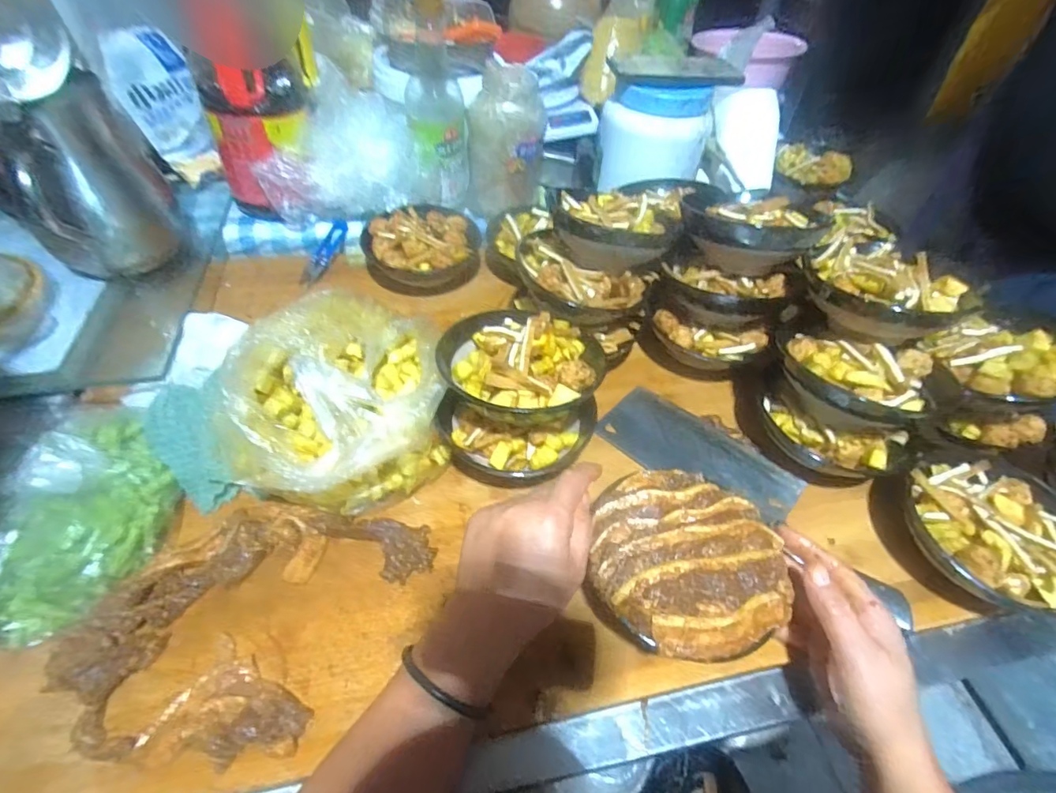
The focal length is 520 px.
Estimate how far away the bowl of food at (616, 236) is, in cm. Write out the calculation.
Endpoints: (553, 229), (681, 225)
Physical size ≈ 12.0 cm
Apparent size = √((681 − 553)² + (229 − 225)²) = 128 px
Depth = focal length × physical size / apparent size = 520 × 12.0 / 128 = 48.8 cm
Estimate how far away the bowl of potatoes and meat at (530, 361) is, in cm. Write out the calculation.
Endpoints: (436, 363), (606, 363)
Physical size ≈ 13.7 cm
Apparent size = 606 − 436 = 170 px
Depth = focal length × physical size / apparent size = 520 × 13.7 / 170 = 41.9 cm
